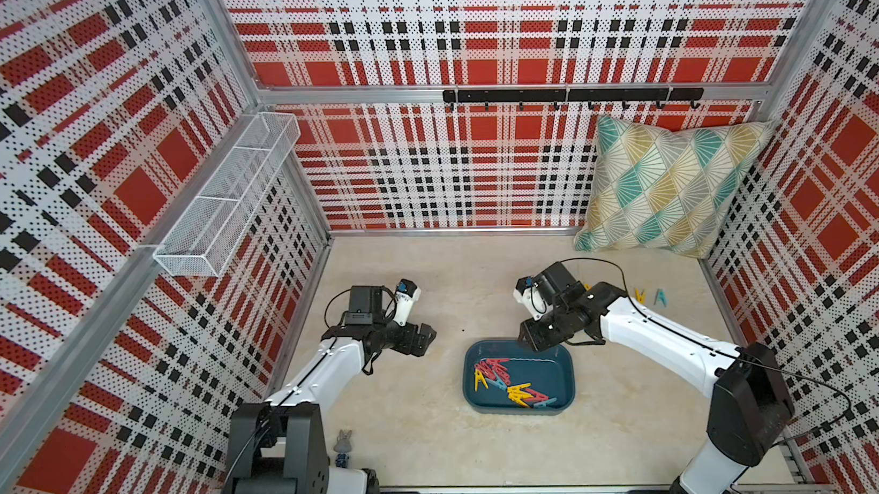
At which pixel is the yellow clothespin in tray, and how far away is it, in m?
(517, 393), 0.897 m
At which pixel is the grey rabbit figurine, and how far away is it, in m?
(343, 445), 0.814 m
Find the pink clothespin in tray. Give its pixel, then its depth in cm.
(491, 367), 93.6 cm
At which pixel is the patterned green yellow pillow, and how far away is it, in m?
(655, 190), 0.965 m
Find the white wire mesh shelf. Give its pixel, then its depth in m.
(205, 237), 0.705 m
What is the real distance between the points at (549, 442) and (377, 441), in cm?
36.8
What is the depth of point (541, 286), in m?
0.698
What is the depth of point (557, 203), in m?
1.241
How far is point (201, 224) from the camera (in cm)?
71.4
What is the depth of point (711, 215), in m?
1.025
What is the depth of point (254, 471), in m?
0.440
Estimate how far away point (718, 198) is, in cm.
98.7
